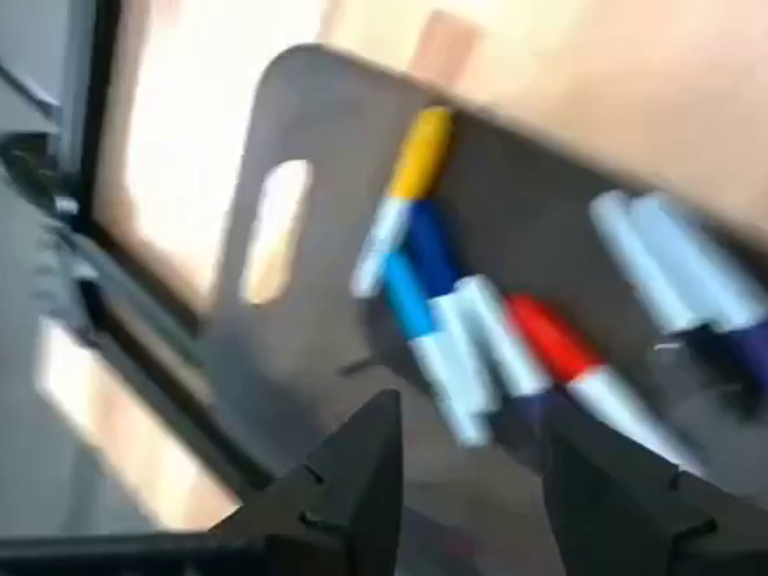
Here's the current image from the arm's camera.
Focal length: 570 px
The move that takes the tool tip to the tray seen at (297, 211), in its own frame, is three inches to the left, zero inches up and seven inches forward.
